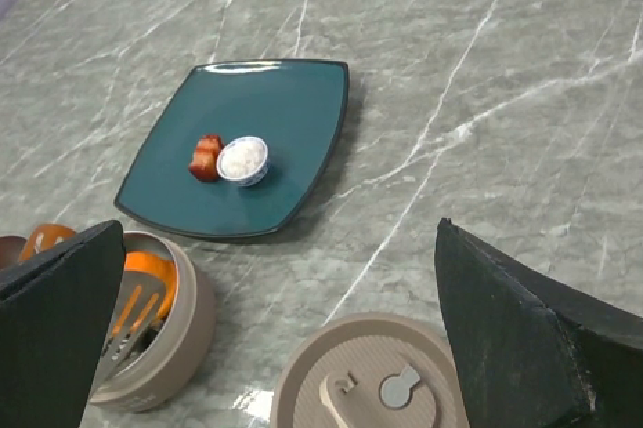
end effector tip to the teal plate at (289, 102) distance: 32.8 centimeters
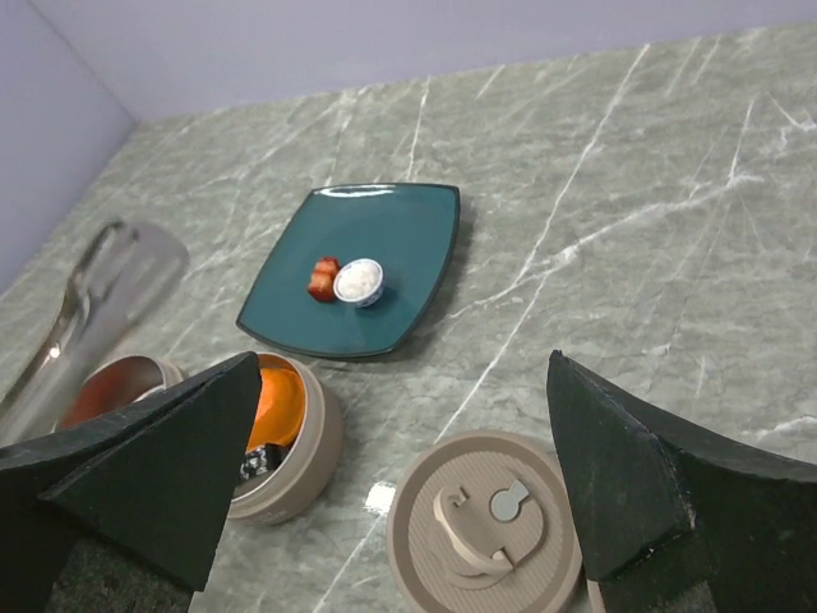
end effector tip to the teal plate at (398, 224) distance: 31.9 centimeters
